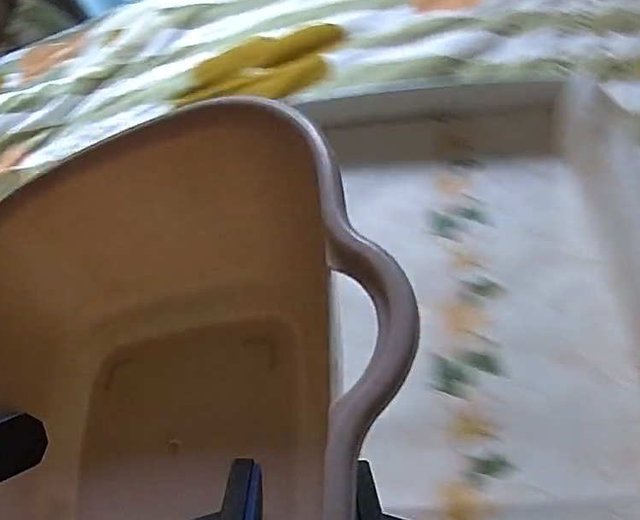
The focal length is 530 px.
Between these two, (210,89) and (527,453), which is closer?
(527,453)

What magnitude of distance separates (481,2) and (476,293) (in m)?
0.693

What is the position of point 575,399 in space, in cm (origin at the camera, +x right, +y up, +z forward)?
(12.4, -6.2, 22.4)

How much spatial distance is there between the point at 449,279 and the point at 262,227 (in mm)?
168

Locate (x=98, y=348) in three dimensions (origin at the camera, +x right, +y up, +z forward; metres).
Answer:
(-0.078, -0.029, 0.170)

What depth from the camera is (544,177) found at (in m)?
0.307

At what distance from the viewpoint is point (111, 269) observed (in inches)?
6.15

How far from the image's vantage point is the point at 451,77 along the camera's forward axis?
67.4 centimetres

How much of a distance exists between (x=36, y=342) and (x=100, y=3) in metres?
1.667

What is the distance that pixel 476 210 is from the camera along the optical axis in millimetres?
305

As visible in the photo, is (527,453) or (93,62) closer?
(527,453)

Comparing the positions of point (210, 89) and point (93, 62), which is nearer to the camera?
point (210, 89)

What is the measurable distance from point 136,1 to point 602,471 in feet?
4.220

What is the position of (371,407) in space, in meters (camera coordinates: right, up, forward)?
(0.008, -0.022, 0.076)

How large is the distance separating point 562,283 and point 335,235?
0.212 m

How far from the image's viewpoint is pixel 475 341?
25.6 centimetres

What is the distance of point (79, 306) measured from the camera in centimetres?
16.4

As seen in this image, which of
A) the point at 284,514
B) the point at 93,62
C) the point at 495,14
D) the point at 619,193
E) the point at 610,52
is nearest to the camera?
the point at 284,514

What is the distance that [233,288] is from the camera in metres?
0.155

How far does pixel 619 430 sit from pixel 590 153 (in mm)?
158

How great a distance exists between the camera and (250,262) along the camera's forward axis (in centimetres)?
14.8

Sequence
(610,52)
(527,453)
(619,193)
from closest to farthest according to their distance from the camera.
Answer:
1. (527,453)
2. (619,193)
3. (610,52)

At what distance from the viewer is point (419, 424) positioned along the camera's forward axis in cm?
23.8
